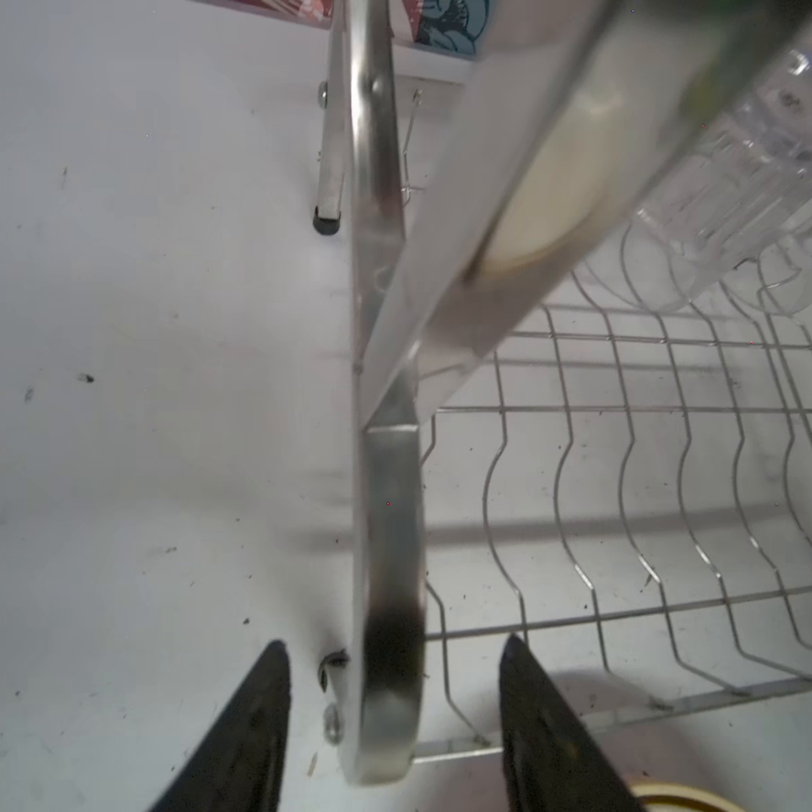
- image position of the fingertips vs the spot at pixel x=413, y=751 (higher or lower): higher
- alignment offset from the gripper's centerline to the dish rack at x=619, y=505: right 13.0 centimetres / down 7.9 centimetres
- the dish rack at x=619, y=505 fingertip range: 20.8 centimetres
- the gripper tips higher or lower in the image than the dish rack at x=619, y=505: lower
